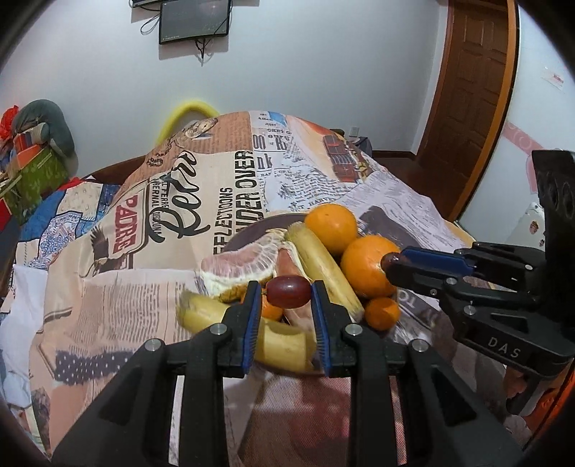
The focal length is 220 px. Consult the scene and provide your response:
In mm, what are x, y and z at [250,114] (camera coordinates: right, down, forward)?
(-109, -338, 568)

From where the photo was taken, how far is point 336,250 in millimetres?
228

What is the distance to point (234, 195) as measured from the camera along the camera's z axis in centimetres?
37.6

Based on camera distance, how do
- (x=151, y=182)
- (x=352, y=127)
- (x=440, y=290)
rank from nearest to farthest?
(x=440, y=290) → (x=151, y=182) → (x=352, y=127)

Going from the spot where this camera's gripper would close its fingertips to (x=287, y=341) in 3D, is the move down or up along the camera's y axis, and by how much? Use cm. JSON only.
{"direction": "down", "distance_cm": 4.1}

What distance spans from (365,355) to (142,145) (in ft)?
5.080

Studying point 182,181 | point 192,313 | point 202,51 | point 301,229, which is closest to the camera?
point 192,313

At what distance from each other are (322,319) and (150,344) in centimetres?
6.9

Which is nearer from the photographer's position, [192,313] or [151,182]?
[192,313]

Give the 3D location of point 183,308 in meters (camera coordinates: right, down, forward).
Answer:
(-0.075, 0.055, 0.140)

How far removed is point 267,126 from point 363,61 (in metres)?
1.345

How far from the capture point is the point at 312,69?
1.186 metres

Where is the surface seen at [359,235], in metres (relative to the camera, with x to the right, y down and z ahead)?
(0.093, 0.004, 0.276)

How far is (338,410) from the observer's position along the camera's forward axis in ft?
0.433

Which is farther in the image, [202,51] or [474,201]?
[474,201]

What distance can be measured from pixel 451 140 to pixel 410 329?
2.124m

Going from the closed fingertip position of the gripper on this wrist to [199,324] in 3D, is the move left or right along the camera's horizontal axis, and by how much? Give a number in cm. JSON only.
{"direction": "left", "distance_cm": 6.3}

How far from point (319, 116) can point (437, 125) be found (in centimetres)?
123.0

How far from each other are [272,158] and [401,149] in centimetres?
209.5

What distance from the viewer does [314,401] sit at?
0.139m

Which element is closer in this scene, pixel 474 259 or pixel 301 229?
pixel 474 259

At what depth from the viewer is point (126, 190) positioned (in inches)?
16.79

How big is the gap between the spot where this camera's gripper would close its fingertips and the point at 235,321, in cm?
5.1

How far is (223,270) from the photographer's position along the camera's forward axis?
0.201 metres

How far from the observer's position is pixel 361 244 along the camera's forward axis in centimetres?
20.5

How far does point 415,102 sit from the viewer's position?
1.612 m

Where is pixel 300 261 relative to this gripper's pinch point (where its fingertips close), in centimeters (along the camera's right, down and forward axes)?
(1.1, -0.8, 6.5)
